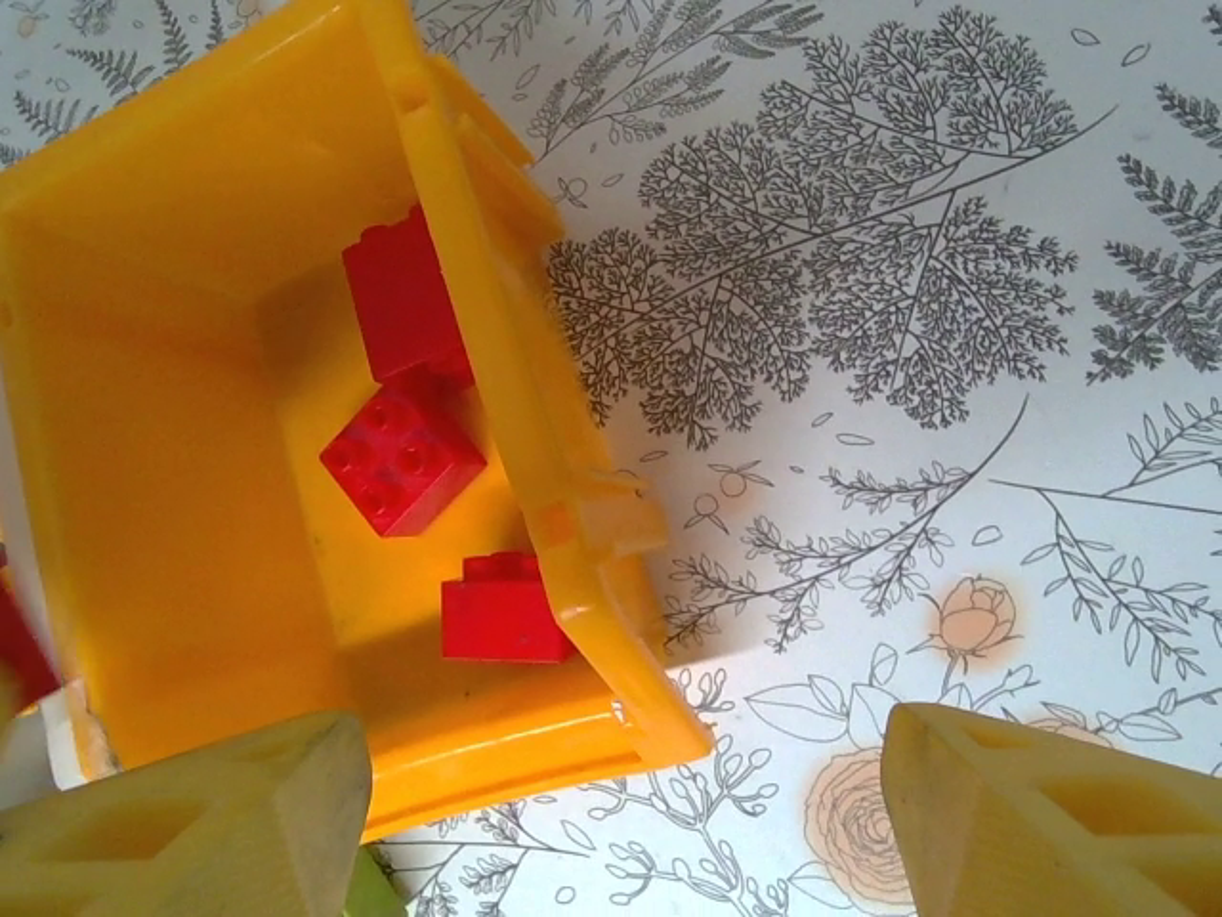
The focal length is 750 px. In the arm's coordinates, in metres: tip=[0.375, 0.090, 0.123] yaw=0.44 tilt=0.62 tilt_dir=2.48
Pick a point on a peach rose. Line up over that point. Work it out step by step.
Peach rose: pixel (976, 616)
Going straight down, the gripper lands at: (749, 631)
Offset right in the picture ~ 0.055 m
Offset up in the picture ~ 0.004 m
Picture right, in the arm's axes = (cos(yaw), sin(yaw)) = (cos(0.44), sin(0.44)) = (0.905, 0.426)
Picture up, in the arm's axes = (-sin(yaw), cos(yaw)) = (-0.426, 0.905)
Move = offset right * picture right + offset up * picture up = 0.055 * (0.905, 0.426) + 0.004 * (-0.426, 0.905) = (0.048, 0.027) m
Goal = tip + move = (0.375, 0.090) + (0.048, 0.027) = (0.423, 0.117) m
Distance to move = sqrt(0.048**2 + 0.027**2) = 0.055 m
Lined up already (within 0.02 m)? 0.055 >= 0.02, so no
